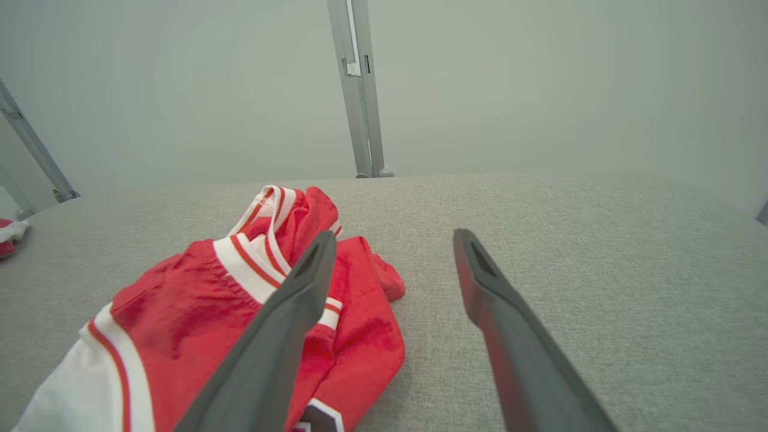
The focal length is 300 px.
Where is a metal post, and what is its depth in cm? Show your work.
Pixel: (359, 89)
Edges: (342, 90), (376, 85)
Apparent size = sqrt((376 - 342)^2 + (90 - 85)^2) = 34 px
Actual size: about 7.8 cm
Depth = focal length * actual size / apparent size = 300 * 7.8 / 34 = 68.8 cm
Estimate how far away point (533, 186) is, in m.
0.37
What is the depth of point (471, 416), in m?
0.16
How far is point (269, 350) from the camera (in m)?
0.06
